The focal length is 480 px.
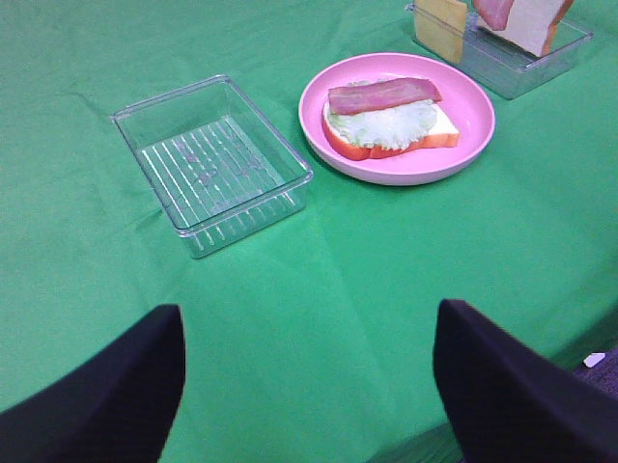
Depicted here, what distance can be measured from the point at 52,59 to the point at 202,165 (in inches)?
12.46

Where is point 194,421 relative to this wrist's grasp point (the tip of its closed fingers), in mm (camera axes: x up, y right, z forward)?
(-120, -81, 224)

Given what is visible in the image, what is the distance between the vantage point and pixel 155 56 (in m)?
0.658

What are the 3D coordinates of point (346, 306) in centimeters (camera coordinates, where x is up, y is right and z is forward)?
(-8.1, 3.3, 40.2)

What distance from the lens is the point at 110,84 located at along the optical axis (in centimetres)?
61.7

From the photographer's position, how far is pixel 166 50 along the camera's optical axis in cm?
66.8

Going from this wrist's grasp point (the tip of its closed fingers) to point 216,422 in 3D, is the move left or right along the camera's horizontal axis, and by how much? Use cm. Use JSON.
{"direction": "left", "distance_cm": 6.5}

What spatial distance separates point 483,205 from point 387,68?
0.221 m

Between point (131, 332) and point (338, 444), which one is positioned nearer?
point (131, 332)

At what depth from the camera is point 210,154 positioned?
20.66 inches

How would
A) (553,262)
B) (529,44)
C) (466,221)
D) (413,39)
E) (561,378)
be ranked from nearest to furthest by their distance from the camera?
(561,378), (553,262), (466,221), (529,44), (413,39)

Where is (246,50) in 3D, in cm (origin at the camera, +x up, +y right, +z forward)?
(22.2, -8.4, 66.3)

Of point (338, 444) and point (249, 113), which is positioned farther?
point (249, 113)

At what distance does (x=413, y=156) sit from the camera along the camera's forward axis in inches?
20.22

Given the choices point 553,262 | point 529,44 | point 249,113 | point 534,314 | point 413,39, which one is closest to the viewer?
point 534,314

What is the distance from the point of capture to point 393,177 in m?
0.467

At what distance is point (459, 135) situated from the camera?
512 mm

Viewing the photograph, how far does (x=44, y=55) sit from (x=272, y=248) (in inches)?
18.52

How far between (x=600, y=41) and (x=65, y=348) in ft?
2.421

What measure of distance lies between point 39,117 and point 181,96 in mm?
190

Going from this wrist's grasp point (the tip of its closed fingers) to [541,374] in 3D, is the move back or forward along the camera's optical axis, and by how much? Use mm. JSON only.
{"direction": "back", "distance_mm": 38}

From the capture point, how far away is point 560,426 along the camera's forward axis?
0.067 m

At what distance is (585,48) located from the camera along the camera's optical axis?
648 millimetres

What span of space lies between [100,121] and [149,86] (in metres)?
0.080

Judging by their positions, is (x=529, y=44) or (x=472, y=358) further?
(x=529, y=44)

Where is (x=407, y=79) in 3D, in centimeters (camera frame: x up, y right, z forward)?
(15.2, 11.6, 55.4)

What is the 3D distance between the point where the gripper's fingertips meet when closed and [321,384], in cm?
25.9
